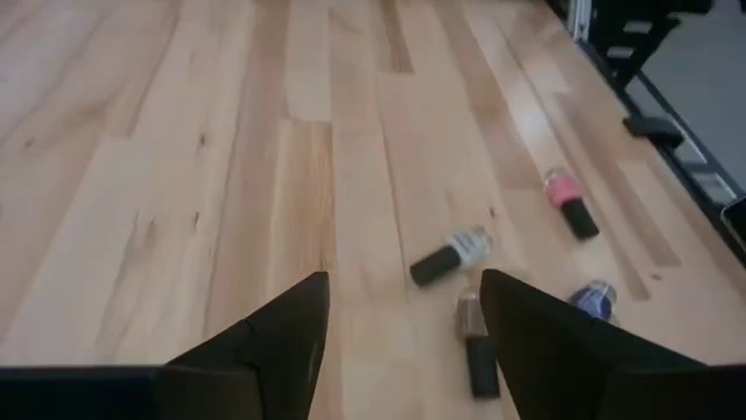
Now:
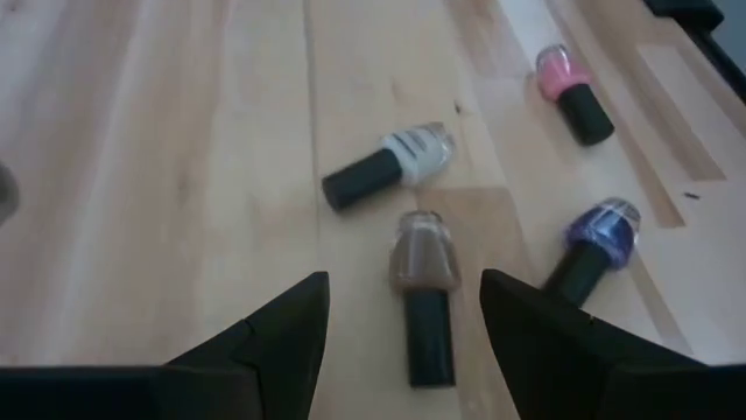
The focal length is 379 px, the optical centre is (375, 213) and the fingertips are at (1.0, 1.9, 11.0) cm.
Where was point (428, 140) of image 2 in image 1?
[476, 239]
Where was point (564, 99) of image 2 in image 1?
[565, 207]
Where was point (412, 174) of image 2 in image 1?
[466, 262]
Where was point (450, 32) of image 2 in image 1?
[484, 154]
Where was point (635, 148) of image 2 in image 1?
[616, 241]
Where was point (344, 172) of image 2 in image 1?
[423, 261]
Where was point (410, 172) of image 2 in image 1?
[465, 261]
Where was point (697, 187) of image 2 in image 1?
[660, 271]
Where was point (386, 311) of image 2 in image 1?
[453, 354]
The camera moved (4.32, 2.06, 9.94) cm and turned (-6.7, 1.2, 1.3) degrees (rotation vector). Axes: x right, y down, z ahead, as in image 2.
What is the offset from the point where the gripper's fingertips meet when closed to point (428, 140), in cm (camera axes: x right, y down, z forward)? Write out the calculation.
Match in image 1: (476, 239)
Lens distortion: small
Without the rotation = (476, 239) rotated by (6.7, -1.2, -1.3) degrees = (468, 192)
Disparity in y = 192 - 140 = 52 px
Pixels from centre = 192 - 213 = -21 px
Depth = (focal length * move down - pixels from centre * move ahead) / disparity = (379 * 2.06 - (-21) * 9.94) / 52 = (780.74 - (-208.74)) / 52 = 989.48 / 52 = 19.0 cm
Right of the camera = (x - centre x) * depth / focal length = (428 - 375) * 19.0 / 379 = 2.7 cm
Down from the camera = (y - centre y) * depth / focal length = (140 - 213) * 19.0 / 379 = -3.7 cm
Offset = (right, down, depth) - fingertips = (2.7, -3.7, 19.0) - (1.0, 1.9, 11.0) = (1.7, -5.6, 8.0) cm
Would closing now pinch that exact spot? no
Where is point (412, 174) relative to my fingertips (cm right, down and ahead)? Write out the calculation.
Match in image 1: (466, 262)
Lens distortion: small
Without the rotation = (466, 262) rotated by (6.7, -1.2, -1.3) degrees = (458, 215)
Disparity in x = 458 - 412 = 46 px
Pixels from centre = 458 - 375 = 83 px
Depth = (focal length * move right - pixels from centre * move ahead) / disparity = (379 * 4.32 - 83 * 9.94) / 46 = (1637.28 - 825.02) / 46 = 812.26 / 46 = 17.7 cm
Right of the camera = (x - centre x) * depth / focal length = (412 - 375) * 17.7 / 379 = 1.7 cm
Down from the camera = (y - centre y) * depth / focal length = (174 - 213) * 17.7 / 379 = -1.8 cm
Offset = (right, down, depth) - fingertips = (1.7, -1.8, 17.7) - (1.0, 1.9, 11.0) = (0.7, -3.7, 6.7) cm
Would closing now pinch that exact spot? no
